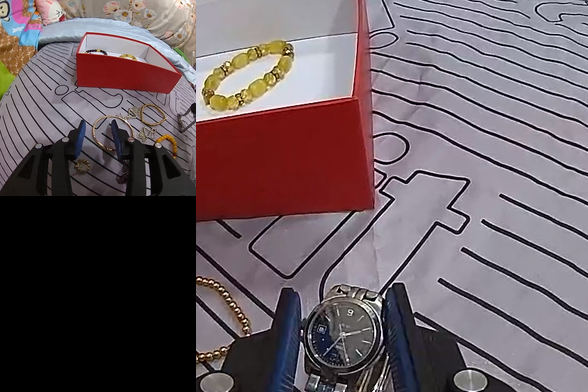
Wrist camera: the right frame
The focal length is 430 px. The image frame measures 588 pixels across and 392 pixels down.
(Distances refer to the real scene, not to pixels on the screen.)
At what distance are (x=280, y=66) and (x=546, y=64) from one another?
19.1 cm

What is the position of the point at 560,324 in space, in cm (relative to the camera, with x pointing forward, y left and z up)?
(16.8, -7.2, -5.4)

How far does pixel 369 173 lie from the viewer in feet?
0.64

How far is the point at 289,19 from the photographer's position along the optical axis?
31.2 centimetres

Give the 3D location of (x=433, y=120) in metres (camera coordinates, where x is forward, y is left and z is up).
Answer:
(0.251, -0.025, 0.044)

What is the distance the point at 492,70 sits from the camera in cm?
28.0

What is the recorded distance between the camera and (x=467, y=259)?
193 millimetres

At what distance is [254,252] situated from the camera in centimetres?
20.0

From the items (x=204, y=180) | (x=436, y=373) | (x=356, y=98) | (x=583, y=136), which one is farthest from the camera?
(x=583, y=136)

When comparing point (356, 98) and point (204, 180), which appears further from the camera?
point (204, 180)

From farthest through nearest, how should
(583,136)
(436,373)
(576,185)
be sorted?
(583,136), (576,185), (436,373)

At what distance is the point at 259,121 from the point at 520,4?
0.28 meters

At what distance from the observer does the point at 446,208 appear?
0.691 feet

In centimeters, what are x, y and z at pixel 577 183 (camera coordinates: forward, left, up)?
(21.3, -9.8, 0.7)

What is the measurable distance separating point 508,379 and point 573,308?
0.04 metres

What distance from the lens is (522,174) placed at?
0.22 meters

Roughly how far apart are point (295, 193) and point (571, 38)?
248 mm

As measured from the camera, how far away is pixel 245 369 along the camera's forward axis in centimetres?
8.3

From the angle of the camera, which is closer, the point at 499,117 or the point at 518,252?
the point at 518,252

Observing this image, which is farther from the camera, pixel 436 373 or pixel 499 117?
pixel 499 117

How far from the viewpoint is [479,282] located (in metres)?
0.18

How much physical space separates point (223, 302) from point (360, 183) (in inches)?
3.35

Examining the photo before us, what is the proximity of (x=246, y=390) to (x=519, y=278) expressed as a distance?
13.6 centimetres
